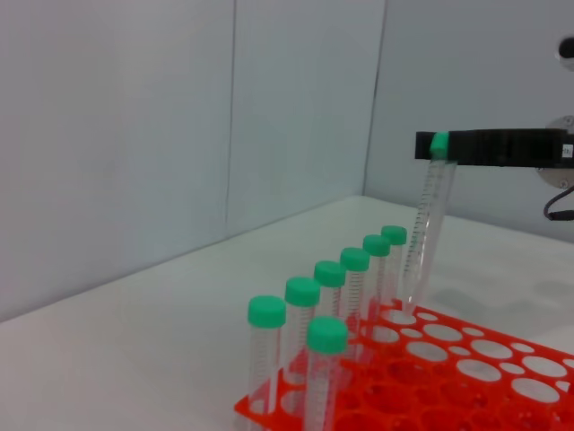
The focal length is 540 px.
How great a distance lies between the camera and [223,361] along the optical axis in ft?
1.491

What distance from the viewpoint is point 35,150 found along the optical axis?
1.548ft

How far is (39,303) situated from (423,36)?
0.701m

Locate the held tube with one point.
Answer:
(427,224)

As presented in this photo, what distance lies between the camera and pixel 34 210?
0.486 metres

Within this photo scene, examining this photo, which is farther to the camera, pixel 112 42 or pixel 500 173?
pixel 500 173

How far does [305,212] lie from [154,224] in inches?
12.37

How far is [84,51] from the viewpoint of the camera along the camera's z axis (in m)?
0.485

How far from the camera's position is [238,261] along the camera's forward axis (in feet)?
2.149

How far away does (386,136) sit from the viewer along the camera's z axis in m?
0.962

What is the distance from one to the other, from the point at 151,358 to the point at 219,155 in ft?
0.949

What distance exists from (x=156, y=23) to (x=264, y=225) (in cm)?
33.0

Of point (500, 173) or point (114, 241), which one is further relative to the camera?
point (500, 173)

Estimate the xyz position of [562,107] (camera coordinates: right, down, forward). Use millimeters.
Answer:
(413, -162, 809)

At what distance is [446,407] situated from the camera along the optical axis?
333 millimetres

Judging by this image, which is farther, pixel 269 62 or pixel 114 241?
pixel 269 62

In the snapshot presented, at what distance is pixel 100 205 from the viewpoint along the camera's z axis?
54.2cm

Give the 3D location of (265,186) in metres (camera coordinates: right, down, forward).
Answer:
(-0.022, -0.044, 0.758)
